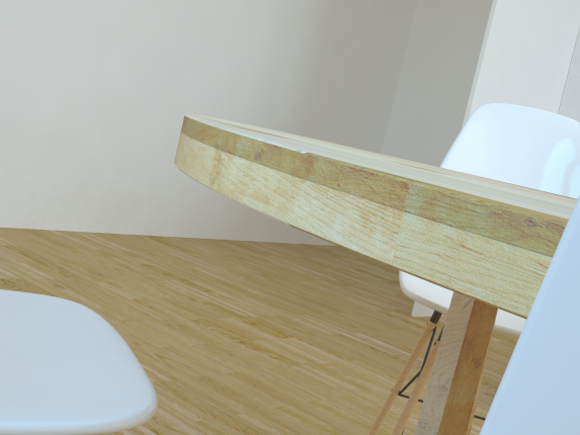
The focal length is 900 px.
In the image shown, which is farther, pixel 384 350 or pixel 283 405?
pixel 384 350

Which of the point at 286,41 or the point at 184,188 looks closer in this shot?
the point at 184,188

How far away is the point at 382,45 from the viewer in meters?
5.83

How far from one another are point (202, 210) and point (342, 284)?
0.88m

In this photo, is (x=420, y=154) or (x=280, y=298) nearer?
(x=280, y=298)

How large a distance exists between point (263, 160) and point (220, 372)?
5.95 ft

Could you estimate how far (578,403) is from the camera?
7.8 inches

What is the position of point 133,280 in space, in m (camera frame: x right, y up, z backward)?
(-0.61, -0.25, -3.48)

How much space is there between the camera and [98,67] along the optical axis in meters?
4.07

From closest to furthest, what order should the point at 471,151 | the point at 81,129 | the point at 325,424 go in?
the point at 471,151
the point at 325,424
the point at 81,129

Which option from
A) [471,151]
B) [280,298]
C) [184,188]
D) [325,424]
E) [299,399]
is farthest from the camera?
[184,188]

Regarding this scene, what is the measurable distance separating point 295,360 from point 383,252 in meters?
2.26

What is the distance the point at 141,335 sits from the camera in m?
2.76

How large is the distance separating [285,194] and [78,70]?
337 centimetres

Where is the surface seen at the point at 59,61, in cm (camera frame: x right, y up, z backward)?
(-102, 69, -388)

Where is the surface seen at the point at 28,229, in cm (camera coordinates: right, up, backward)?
(-118, -6, -398)

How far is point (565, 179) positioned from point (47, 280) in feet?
6.06

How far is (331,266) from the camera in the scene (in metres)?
5.06

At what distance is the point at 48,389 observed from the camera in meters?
0.83

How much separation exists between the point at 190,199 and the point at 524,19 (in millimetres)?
1906

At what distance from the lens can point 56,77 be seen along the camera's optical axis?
12.8ft

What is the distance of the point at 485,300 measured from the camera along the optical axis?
2.06 feet

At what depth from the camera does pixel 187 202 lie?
477cm
